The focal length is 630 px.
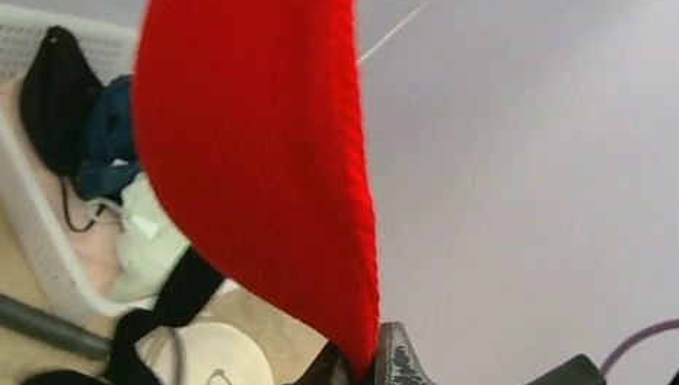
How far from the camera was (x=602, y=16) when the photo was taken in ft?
2.551

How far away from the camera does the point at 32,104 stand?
2.188ft

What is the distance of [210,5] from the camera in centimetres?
12.8

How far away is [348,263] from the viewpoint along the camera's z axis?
123 millimetres

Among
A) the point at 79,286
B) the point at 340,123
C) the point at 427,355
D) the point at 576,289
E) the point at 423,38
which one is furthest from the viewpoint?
the point at 423,38

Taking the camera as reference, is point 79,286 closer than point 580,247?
Yes

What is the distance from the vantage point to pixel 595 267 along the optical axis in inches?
29.33

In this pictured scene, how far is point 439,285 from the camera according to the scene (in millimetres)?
880

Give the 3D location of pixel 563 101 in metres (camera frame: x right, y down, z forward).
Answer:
(0.293, -0.119, 0.798)

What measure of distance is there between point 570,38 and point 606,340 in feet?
1.277

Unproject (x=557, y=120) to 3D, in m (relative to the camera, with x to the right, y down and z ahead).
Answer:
(0.286, -0.094, 0.799)

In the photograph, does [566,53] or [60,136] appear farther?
[566,53]

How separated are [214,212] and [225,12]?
0.137 feet

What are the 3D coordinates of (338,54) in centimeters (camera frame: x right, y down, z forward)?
(0.0, -2.6, 12.0)

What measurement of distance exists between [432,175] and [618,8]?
33.2cm

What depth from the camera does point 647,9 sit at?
74.2 centimetres

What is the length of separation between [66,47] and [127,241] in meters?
0.216

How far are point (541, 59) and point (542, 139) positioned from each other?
4.28 inches

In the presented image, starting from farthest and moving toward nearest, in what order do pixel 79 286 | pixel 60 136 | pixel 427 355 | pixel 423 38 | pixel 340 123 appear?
pixel 423 38, pixel 427 355, pixel 60 136, pixel 79 286, pixel 340 123

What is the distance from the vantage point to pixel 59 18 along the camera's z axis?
720 millimetres

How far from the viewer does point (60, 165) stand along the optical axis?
68.0 centimetres
